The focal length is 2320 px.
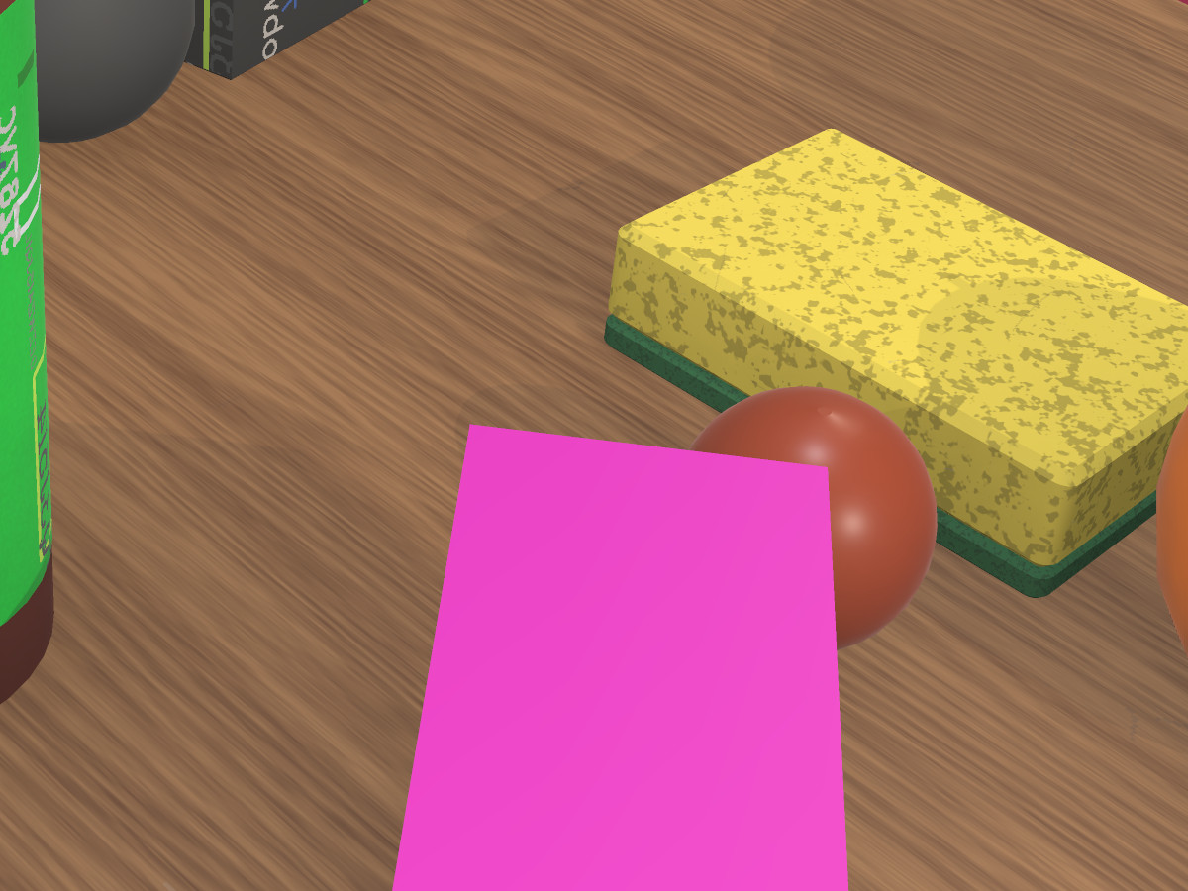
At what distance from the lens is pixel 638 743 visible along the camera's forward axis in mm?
260

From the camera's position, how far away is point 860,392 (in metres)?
0.403

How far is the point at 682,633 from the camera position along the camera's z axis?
0.908 feet

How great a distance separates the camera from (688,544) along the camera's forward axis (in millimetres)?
290

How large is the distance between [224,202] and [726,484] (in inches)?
7.91

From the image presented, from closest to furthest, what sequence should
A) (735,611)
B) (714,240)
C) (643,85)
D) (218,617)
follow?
(735,611)
(218,617)
(714,240)
(643,85)

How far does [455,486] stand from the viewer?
0.403 meters

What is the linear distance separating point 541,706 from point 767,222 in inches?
7.49

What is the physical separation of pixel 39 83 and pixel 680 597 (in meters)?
0.226

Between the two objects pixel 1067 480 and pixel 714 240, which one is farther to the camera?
pixel 714 240

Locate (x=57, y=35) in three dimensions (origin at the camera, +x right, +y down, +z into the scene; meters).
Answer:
(-0.103, -0.079, 0.448)

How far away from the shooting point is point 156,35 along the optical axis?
459 mm

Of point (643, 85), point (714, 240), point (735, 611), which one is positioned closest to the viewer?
point (735, 611)

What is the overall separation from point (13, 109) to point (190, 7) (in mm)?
177

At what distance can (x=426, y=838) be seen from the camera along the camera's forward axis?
9.65 inches

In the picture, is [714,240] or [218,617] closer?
[218,617]

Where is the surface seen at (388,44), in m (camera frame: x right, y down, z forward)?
(-0.047, -0.093, 0.536)

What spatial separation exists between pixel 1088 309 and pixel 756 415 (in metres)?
0.093

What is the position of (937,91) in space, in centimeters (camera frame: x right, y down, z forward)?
(8.1, -8.3, 54.8)

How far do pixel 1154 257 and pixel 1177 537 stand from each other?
15.7cm

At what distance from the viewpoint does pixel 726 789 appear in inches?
10.08

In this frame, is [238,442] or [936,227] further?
[936,227]

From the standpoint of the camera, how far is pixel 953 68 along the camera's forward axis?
0.559 metres
